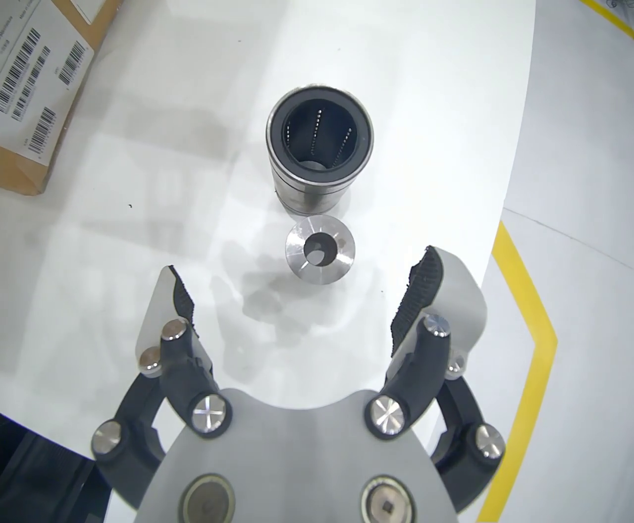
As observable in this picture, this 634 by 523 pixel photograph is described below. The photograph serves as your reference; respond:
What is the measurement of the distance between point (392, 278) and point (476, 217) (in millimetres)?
87

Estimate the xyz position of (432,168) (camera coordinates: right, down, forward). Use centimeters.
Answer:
(10.1, -6.6, 18.3)

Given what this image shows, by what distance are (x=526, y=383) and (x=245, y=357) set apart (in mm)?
1127

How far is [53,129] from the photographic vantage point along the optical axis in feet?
0.534

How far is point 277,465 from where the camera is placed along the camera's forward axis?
0.159ft

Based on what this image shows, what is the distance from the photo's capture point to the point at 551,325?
0.801m

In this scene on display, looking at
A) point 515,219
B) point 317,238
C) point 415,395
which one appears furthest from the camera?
point 515,219

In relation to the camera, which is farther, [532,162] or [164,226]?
[532,162]

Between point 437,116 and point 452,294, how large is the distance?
17.3 cm

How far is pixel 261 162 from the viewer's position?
0.584 ft

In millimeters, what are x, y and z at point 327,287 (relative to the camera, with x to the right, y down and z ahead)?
(15, 27, 175)

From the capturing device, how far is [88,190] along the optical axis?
17.1 cm

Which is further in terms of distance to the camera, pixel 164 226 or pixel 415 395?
pixel 164 226

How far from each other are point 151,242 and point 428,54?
27.3 cm

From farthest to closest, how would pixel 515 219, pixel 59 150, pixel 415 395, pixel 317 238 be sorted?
pixel 515 219 > pixel 59 150 > pixel 317 238 > pixel 415 395

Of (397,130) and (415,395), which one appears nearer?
(415,395)

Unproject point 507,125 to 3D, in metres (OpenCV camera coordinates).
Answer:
(0.175, -0.109, 0.188)

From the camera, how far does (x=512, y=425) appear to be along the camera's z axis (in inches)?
30.17

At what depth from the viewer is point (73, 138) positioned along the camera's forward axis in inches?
6.79

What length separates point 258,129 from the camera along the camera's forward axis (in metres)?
0.179

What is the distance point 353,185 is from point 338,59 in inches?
4.21

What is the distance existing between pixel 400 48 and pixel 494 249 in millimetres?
884

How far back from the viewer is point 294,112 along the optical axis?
114mm
